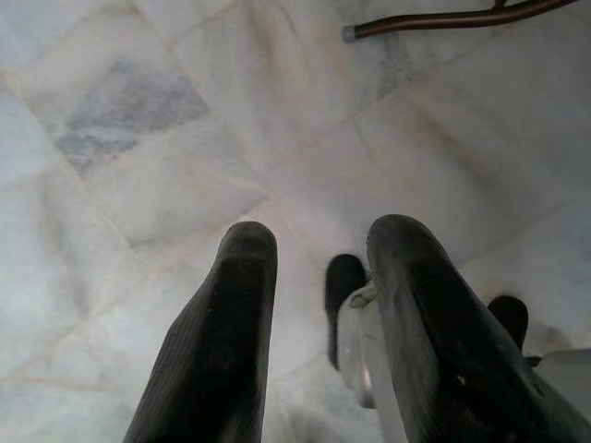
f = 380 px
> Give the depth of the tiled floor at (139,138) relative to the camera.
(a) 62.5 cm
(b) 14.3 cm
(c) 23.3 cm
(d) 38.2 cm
(a)
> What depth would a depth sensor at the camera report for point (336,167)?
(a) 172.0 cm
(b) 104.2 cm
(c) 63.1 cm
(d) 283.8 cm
(c)
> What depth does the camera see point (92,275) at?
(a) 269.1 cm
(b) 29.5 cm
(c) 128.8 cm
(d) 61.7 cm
(d)
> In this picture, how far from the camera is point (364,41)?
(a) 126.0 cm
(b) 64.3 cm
(b)
